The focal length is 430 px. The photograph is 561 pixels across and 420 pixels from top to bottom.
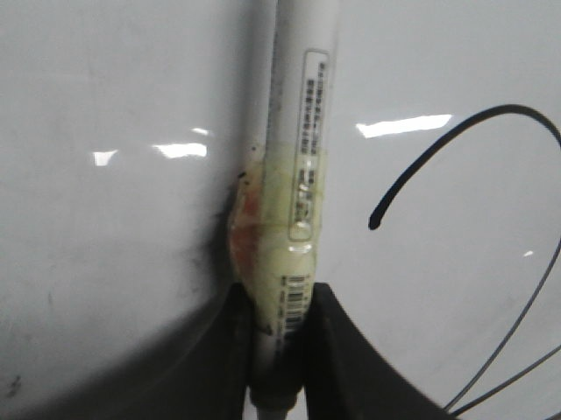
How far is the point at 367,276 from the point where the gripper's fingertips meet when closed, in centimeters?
4.1

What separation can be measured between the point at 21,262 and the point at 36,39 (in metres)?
0.047

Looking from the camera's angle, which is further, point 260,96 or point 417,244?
point 417,244

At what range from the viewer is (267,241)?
0.096m

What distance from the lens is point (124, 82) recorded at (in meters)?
0.096

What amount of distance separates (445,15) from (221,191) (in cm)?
8.9

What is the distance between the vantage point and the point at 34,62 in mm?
88

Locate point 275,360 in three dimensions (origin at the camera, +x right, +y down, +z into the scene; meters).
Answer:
(-0.001, 0.038, 0.098)

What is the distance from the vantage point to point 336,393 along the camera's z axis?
0.227ft

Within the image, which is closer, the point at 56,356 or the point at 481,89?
the point at 56,356

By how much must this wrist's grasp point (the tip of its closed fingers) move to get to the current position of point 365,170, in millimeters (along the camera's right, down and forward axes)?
(26, -40, 18)

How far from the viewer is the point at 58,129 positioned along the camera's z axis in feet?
0.303

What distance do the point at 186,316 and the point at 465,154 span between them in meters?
0.108

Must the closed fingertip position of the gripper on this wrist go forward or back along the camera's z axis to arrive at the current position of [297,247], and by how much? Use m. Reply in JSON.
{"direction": "back", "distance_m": 0.021}

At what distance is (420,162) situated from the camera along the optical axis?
0.144m

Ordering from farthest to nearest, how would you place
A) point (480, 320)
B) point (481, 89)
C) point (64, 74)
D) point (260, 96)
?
1. point (480, 320)
2. point (481, 89)
3. point (260, 96)
4. point (64, 74)

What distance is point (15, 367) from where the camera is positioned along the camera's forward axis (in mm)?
100

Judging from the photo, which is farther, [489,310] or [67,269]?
[489,310]

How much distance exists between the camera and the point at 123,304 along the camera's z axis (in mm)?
108

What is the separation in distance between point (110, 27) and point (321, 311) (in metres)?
0.076

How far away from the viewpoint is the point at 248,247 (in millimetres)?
103

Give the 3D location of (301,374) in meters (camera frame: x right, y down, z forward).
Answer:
(0.005, 0.042, 0.100)

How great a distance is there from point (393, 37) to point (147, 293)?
99mm

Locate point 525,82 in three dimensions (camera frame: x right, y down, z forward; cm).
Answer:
(8.9, -4.0, 15.9)

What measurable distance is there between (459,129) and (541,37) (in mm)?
48

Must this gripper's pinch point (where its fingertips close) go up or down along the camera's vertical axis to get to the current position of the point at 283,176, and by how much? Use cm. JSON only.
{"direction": "up", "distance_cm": 3.7}

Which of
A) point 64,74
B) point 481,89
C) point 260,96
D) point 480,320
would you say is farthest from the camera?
point 480,320
